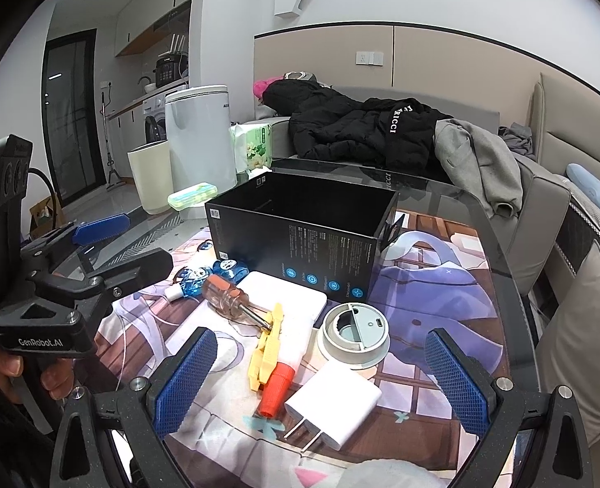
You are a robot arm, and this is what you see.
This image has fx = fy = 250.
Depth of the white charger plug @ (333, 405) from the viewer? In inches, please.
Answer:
The camera is 4.7 in from the white charger plug @ (333, 405).
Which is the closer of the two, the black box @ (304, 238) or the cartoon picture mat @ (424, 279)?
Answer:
The black box is closer to the camera.
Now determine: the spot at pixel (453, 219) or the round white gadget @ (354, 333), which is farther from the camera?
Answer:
the spot at pixel (453, 219)
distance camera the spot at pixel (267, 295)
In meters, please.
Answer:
Close to 0.228 m.
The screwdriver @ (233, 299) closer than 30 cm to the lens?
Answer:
Yep.
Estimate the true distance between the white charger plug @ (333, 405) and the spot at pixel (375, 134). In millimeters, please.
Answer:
Around 948 mm, point to point.
